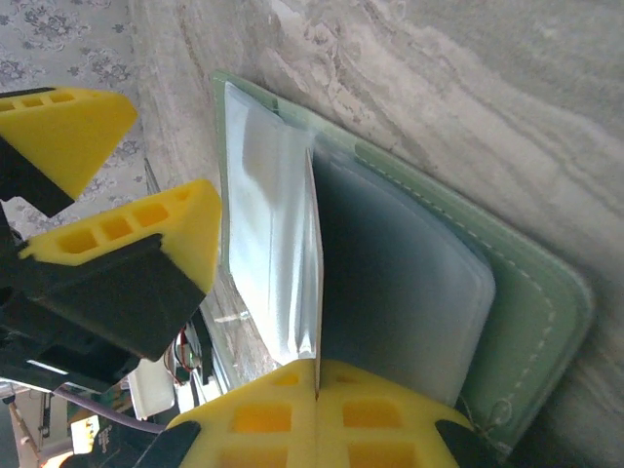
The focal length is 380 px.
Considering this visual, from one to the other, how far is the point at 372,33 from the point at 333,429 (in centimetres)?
7.9

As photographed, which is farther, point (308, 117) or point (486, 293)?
point (308, 117)

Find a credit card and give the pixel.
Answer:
(314, 253)

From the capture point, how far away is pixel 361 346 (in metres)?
0.098

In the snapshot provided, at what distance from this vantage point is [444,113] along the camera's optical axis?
0.229ft

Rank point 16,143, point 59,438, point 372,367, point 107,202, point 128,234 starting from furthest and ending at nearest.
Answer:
point 59,438
point 107,202
point 16,143
point 128,234
point 372,367

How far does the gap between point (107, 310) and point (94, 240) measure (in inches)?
0.89

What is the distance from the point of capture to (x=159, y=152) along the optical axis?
44.5 cm

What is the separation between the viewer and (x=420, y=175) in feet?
0.247

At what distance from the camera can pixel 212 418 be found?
6.5 cm

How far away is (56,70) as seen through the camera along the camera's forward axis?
52.0 centimetres

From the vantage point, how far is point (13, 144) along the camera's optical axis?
6.94 inches

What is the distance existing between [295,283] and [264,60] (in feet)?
0.264

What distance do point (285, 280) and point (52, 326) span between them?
0.241ft

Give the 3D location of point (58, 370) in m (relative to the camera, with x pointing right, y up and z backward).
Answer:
(-0.085, -0.045, -0.126)

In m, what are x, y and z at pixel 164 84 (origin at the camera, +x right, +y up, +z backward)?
(-0.132, 0.133, -0.335)

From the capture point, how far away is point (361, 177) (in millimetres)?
88

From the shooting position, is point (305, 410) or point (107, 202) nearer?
point (305, 410)
